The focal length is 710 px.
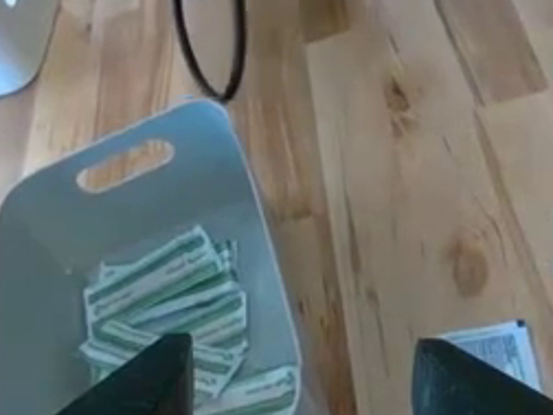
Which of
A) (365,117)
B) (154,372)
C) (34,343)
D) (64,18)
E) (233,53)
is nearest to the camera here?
(154,372)

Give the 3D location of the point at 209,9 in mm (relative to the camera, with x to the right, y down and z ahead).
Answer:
(-53, -153, 564)

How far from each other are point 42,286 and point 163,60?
0.762ft

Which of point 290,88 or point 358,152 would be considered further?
point 290,88

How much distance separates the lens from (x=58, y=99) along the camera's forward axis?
56.8 cm

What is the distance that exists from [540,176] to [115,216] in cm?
23.3

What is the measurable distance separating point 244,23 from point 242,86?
5.6cm

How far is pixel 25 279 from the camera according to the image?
368 millimetres

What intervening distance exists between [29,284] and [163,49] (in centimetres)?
25.1

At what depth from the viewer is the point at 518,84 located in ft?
1.355

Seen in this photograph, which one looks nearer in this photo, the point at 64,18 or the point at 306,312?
the point at 306,312

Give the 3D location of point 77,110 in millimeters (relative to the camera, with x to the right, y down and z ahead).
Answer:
(-154, -74, 550)

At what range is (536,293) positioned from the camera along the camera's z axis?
0.336 metres

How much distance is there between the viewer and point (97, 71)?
571 mm

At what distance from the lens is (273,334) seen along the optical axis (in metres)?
0.366

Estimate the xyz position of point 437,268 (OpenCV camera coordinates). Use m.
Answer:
(0.081, 0.032, 0.362)

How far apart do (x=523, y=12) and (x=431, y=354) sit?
0.392 metres

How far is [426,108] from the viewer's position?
428mm

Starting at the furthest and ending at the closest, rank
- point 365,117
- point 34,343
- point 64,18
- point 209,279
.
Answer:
point 64,18 > point 365,117 > point 209,279 > point 34,343

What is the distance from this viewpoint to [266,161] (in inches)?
17.62

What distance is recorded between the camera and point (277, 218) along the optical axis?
0.418 metres

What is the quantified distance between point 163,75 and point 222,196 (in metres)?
0.160

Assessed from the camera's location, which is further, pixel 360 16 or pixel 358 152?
pixel 360 16
